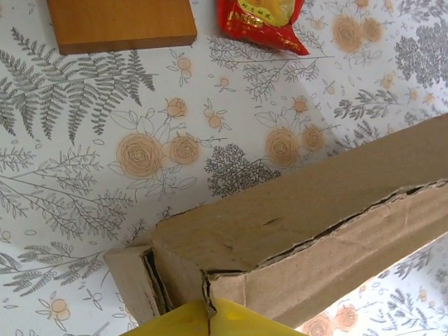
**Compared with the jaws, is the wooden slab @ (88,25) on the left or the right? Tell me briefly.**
Left, as far as I can tell.

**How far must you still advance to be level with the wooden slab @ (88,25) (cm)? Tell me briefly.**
22.4 cm along the approach axis.

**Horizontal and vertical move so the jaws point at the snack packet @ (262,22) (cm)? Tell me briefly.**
Translate 5.3 cm to the right and 9.0 cm up.

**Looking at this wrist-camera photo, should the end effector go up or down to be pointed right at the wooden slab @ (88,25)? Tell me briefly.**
Up, as the camera sees it.

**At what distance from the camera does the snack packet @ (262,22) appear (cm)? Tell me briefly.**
30.7 cm.

